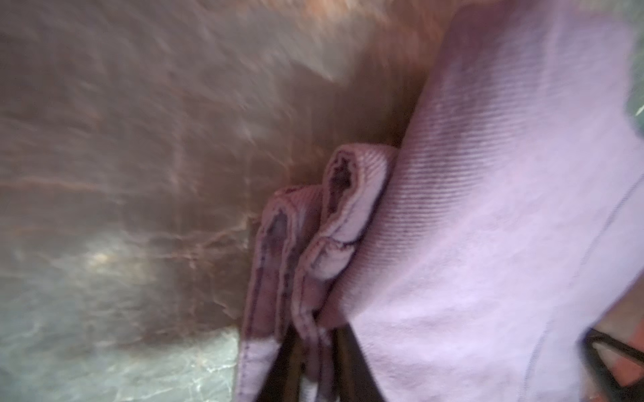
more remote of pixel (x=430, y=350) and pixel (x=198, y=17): Pixel (x=430, y=350).
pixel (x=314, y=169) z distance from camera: 87 millimeters.
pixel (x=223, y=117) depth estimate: 71 millimeters.
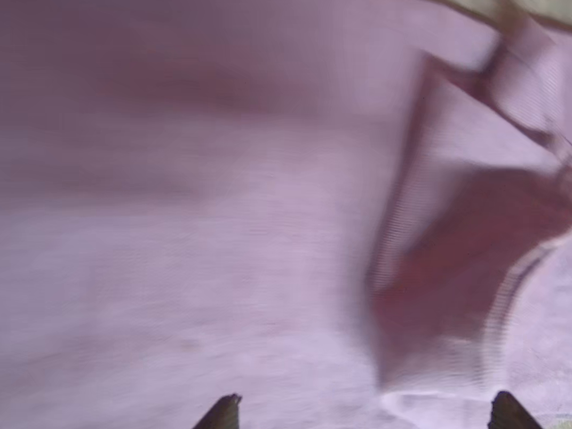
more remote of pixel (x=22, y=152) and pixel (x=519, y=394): Pixel (x=519, y=394).
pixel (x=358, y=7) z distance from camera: 156 millimeters.
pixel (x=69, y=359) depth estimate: 158 millimeters.
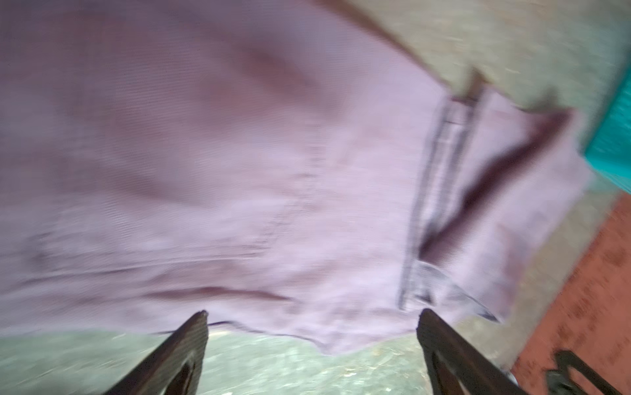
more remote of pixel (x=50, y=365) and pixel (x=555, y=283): Pixel (x=555, y=283).
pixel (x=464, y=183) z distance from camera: 236 millimeters.
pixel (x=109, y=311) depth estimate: 144 millimeters.
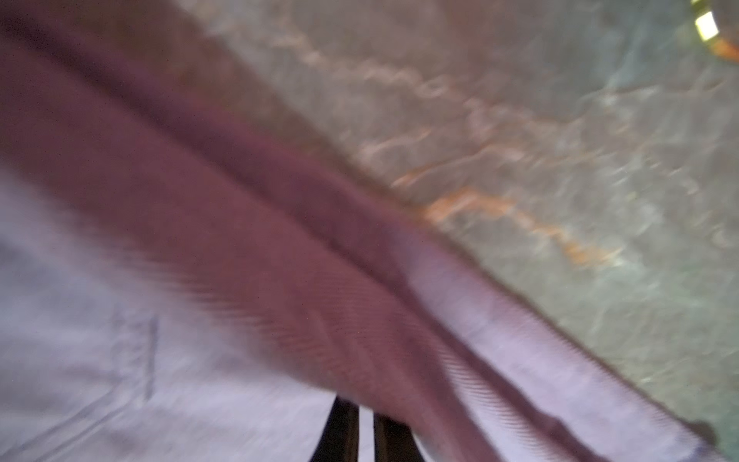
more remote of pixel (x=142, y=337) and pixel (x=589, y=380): Pixel (x=589, y=380).
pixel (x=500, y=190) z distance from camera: 93 millimeters.
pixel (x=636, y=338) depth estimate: 119 millimeters.
